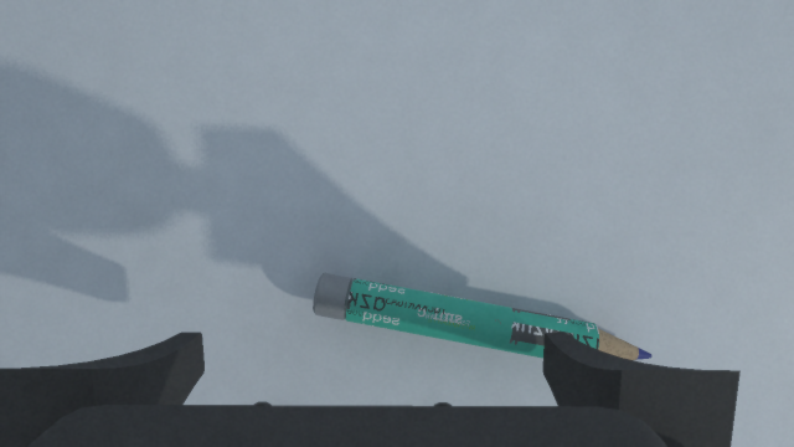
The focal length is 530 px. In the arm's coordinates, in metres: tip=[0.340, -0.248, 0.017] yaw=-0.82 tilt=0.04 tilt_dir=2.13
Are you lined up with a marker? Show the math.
Marker: at (455, 318)
Spot straight below the gripper: (379, 326)
Offset right in the image ~ 0.026 m
Offset up in the image ~ 0.009 m
Image right, in the arm's axes = (cos(yaw), sin(yaw)) = (cos(-0.82), sin(-0.82)) = (0.682, -0.731)
Image up, in the arm's axes = (-sin(yaw), cos(yaw)) = (0.731, 0.682)
Move = offset right * image right + offset up * image up = 0.026 * (0.682, -0.731) + 0.009 * (0.731, 0.682) = (0.024, -0.013) m
Goal = tip + move = (0.340, -0.248) + (0.024, -0.013) = (0.364, -0.261) m
Distance to move = sqrt(0.024**2 + (-0.013)**2) = 0.027 m
Lined up (within 0.02 m)? 0.027 >= 0.02, so no
